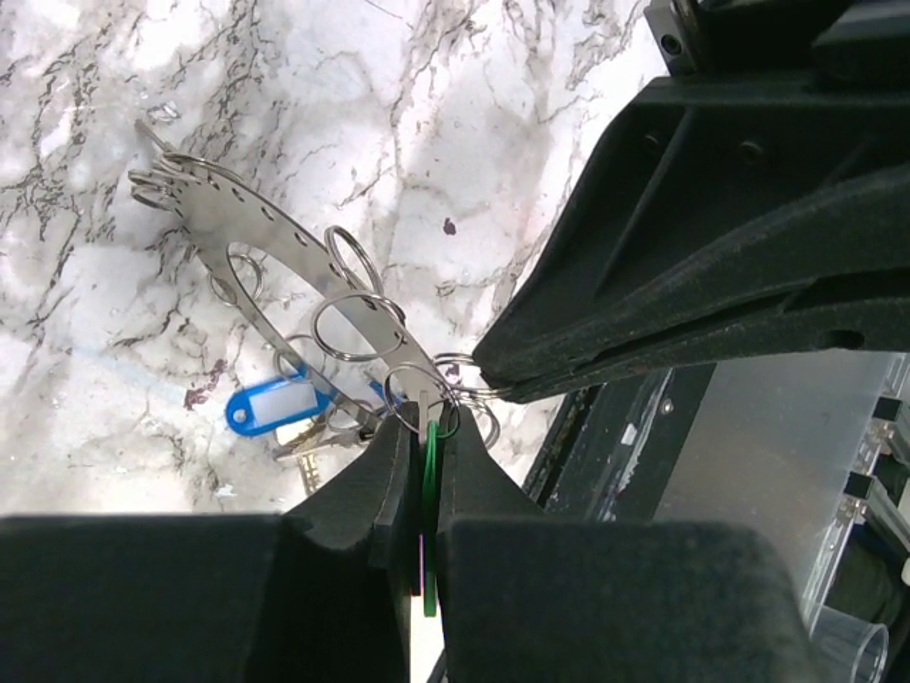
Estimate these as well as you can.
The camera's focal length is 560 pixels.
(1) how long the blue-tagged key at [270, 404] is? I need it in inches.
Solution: 1.7 inches
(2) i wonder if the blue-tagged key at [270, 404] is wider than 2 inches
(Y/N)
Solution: N
